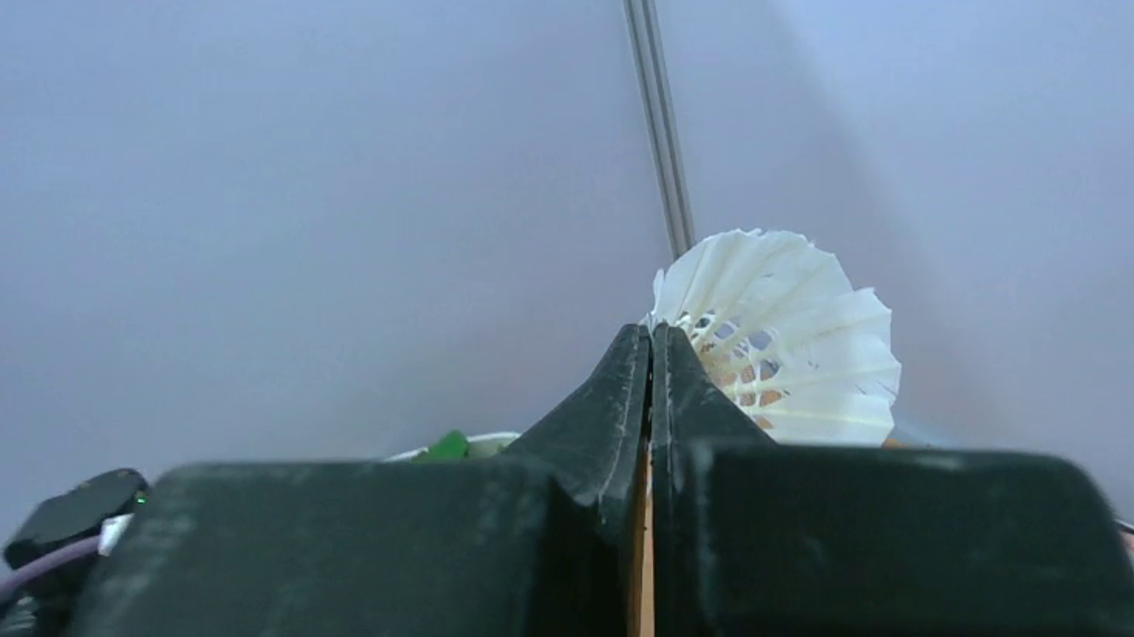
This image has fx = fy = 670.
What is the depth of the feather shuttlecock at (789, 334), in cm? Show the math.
Physical size ≈ 6.7 cm
Edge pixels: (693, 246), (891, 427)
Apparent size = √((891 - 693)² + (427 - 246)²) = 268 px
Depth = focal length × physical size / apparent size = 670 × 6.7 / 268 = 16.8 cm
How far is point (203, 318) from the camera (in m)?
0.70
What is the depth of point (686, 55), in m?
0.90
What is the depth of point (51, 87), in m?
0.58
